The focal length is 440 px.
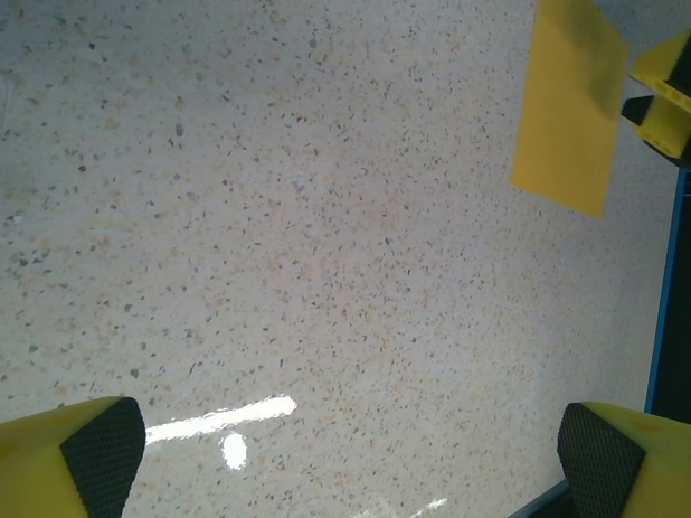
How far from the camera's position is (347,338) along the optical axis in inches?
10.17

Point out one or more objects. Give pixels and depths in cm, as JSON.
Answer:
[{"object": "paper", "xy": [568, 104], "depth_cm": 39.9}]

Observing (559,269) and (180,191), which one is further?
(559,269)

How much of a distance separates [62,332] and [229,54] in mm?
136

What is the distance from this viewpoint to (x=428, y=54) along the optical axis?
0.902 ft

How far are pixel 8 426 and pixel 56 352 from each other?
0.104 meters

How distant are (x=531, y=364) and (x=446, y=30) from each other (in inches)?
11.73

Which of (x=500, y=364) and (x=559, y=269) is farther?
(x=559, y=269)

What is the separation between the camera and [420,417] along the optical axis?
311 millimetres

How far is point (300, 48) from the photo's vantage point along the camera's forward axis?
21.7 cm

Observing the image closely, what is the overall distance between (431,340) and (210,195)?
0.187 m

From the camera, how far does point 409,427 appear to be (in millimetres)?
304

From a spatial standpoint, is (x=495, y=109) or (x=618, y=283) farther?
(x=618, y=283)

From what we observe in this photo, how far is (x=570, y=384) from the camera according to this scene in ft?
1.541

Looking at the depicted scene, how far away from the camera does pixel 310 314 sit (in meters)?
0.239

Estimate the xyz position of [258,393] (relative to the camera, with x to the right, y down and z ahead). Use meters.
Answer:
(-0.045, 0.069, 0.224)

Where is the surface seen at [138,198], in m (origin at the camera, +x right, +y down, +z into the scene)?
(-0.085, -0.025, 0.178)

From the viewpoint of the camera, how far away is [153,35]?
0.174m
